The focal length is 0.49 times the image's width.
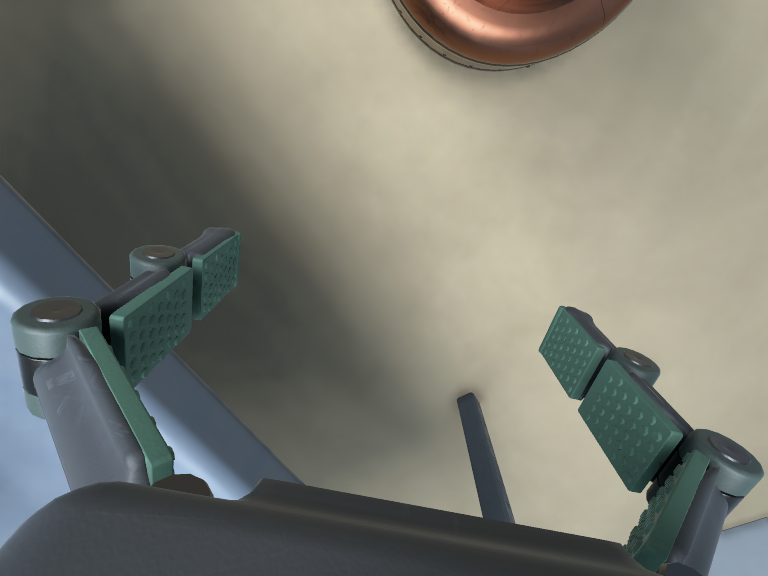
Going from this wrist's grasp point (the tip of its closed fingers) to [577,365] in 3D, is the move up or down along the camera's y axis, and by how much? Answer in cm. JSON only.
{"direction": "down", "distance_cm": 2.7}

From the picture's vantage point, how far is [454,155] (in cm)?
94.9

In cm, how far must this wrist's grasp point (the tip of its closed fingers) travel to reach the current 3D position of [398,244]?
88.4

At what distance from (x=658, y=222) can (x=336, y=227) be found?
837 mm

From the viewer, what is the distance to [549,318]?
1.130 metres

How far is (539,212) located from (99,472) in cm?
106.3

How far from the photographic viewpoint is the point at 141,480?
0.063 m

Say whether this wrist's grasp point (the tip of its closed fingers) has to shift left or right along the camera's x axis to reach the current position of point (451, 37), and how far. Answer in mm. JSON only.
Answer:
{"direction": "right", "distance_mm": 115}

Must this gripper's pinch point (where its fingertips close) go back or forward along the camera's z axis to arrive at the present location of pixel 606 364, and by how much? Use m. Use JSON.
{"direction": "back", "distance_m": 0.037}

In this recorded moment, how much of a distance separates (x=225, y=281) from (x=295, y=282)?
3.159 feet

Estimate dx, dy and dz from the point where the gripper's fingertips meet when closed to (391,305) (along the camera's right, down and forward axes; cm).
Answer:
(1.5, 4.8, 95.2)

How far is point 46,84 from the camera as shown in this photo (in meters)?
0.901

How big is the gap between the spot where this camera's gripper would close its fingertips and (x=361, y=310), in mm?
965

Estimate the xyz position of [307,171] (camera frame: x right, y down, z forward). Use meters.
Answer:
(-0.191, -0.291, 0.971)

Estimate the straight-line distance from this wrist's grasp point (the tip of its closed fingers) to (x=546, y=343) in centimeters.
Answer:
6.9

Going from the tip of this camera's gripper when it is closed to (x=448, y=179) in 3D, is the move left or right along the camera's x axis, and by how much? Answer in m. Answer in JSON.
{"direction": "right", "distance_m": 0.155}

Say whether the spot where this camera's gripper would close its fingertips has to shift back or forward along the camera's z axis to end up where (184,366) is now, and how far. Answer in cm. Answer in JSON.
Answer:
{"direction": "forward", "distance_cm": 6.3}

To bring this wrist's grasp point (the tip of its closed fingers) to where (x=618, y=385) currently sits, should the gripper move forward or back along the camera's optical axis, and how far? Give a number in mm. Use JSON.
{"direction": "back", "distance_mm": 45}

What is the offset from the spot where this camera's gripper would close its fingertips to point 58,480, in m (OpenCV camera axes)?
(-0.189, 0.105, 0.048)

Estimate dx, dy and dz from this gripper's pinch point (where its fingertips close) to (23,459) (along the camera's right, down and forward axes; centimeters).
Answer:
(-20.3, 9.1, 4.2)
